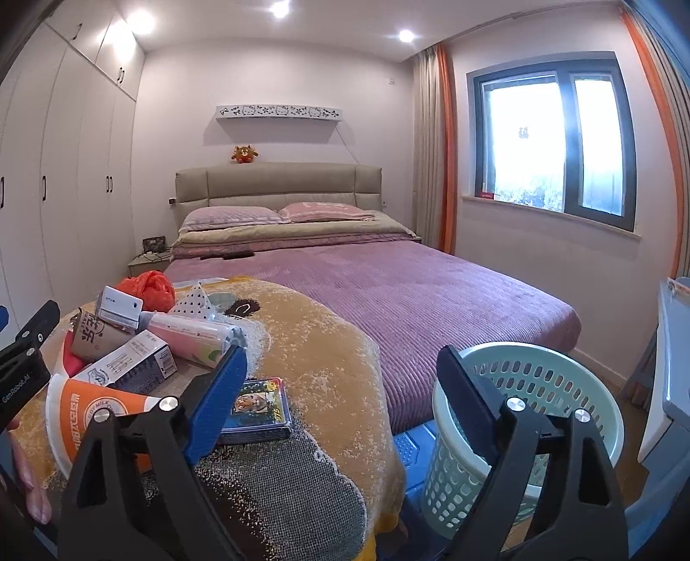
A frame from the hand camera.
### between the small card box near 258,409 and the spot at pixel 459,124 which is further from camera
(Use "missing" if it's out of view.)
spot at pixel 459,124

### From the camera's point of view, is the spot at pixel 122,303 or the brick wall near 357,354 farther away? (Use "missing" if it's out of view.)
missing

